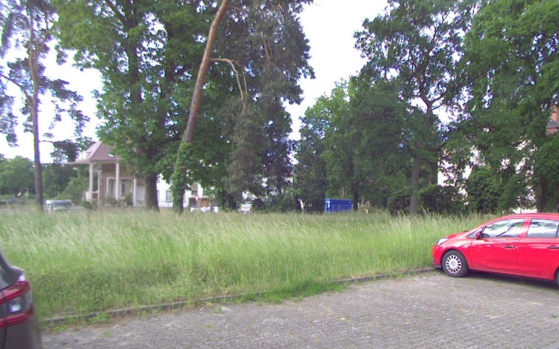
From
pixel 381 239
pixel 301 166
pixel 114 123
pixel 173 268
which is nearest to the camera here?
pixel 173 268

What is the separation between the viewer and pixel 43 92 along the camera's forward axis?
43.7 m

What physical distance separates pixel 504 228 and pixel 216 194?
4945 centimetres

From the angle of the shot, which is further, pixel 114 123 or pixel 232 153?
pixel 114 123

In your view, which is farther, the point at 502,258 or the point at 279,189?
the point at 279,189

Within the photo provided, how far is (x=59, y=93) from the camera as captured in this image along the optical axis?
41.1m

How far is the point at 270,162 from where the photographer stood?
56981mm

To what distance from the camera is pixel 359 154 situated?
109 ft

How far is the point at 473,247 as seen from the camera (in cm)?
961

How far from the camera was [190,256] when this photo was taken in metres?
8.13

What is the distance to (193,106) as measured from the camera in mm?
26801

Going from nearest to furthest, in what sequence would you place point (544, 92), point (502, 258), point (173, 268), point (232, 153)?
point (173, 268) → point (502, 258) → point (232, 153) → point (544, 92)

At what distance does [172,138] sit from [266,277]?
2468cm

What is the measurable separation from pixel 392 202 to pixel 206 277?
3898 centimetres

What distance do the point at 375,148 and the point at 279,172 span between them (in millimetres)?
23374

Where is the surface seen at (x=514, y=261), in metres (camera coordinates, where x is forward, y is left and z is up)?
(8.88, -4.77, -1.69)

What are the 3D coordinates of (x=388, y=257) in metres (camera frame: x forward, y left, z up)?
(10.41, -2.53, -1.86)

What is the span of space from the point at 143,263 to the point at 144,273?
309 mm

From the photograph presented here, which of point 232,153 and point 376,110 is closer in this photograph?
point 232,153

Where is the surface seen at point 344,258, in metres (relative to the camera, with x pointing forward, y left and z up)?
(9.87, -1.43, -1.77)

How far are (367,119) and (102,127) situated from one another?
18010 millimetres

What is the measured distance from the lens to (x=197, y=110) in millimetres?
31144

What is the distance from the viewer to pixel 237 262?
830 cm
